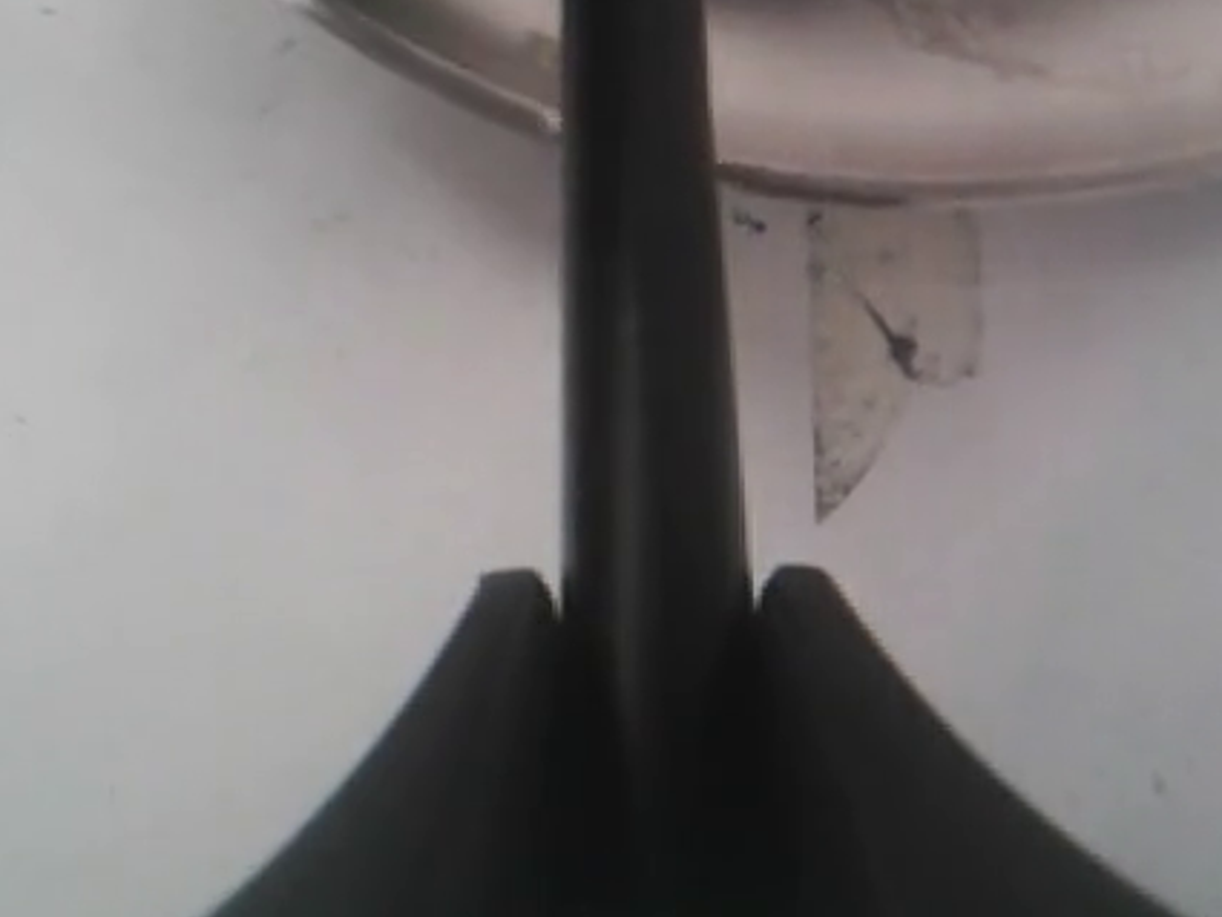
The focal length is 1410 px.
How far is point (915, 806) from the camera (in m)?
0.081
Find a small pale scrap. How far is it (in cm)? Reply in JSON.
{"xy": [895, 274], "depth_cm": 16.7}
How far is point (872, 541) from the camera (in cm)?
16.7
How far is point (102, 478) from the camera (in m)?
0.181
